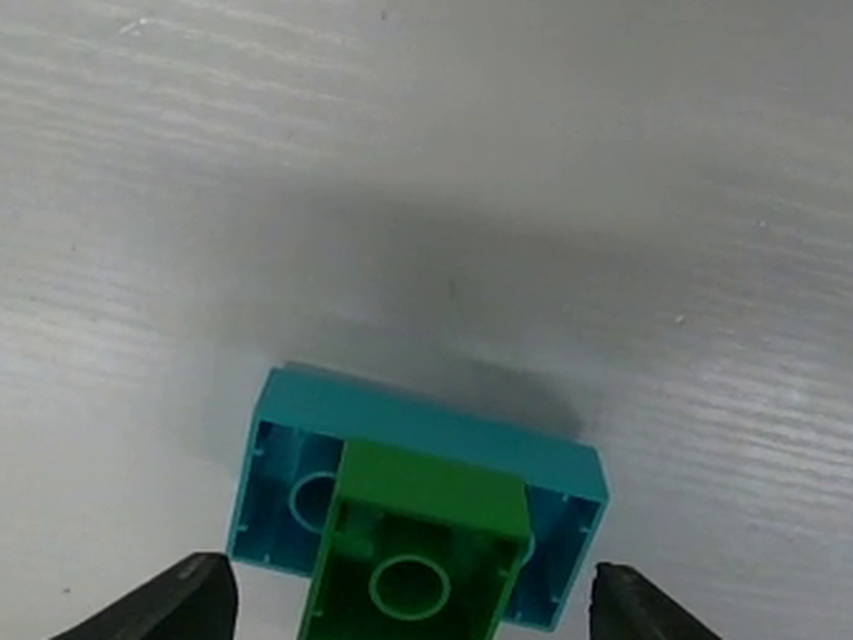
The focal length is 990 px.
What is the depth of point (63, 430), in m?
0.193
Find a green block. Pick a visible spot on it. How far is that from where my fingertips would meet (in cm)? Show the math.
Where the fingertips would meet: at (401, 581), depth ~ 14.9 cm
Green block: at (427, 535), depth ~ 16.1 cm
Forward = object depth - fingertip depth = 16.1 - 14.9 = 1.2 cm
Right of the fingertips ~ 0.4 cm
Down from the fingertips ~ -0.6 cm
Straight-line distance = sqrt(forward**2 + right**2 + down**2) = sqrt(1.2**2 + 0.4**2 + (-0.6)**2) = 1.4 cm
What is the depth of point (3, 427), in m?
0.193
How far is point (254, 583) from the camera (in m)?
0.212
